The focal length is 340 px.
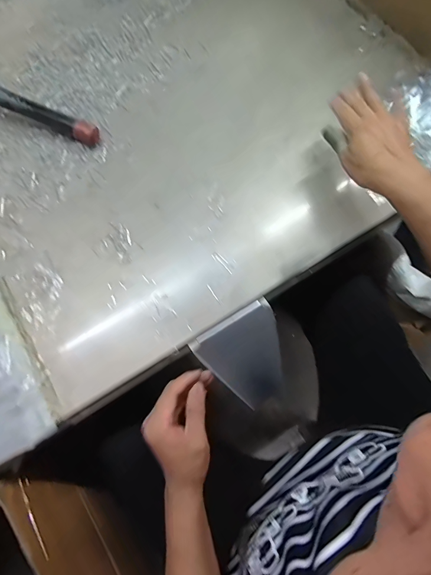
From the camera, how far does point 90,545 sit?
47.0 cm

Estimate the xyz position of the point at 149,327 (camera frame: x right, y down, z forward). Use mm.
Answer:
(-85, 51, 428)

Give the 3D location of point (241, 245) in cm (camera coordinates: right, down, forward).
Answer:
(3.5, -5.7, 46.0)

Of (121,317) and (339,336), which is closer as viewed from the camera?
(121,317)

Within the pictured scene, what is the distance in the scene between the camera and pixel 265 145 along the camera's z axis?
0.501 metres

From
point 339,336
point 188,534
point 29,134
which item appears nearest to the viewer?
point 188,534

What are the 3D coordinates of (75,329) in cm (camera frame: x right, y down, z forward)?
(-17.9, 5.4, 42.9)

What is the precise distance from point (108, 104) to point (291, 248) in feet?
1.211

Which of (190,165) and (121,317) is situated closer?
(121,317)

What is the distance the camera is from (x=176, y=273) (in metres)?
0.449

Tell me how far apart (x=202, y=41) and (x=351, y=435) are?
0.650 meters

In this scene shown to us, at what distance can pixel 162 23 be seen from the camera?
1.926 feet

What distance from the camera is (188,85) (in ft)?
1.765

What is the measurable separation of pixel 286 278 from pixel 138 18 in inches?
21.22

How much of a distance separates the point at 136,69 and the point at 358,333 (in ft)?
1.961

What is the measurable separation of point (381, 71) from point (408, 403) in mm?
553

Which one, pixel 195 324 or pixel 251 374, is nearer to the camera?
pixel 195 324

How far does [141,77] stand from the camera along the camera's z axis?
55.0 cm

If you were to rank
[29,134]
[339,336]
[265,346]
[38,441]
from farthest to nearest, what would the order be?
1. [339,336]
2. [29,134]
3. [265,346]
4. [38,441]

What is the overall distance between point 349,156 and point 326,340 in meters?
0.350

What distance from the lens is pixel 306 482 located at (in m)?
0.349

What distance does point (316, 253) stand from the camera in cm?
45.4

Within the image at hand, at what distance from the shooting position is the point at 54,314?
43.7cm
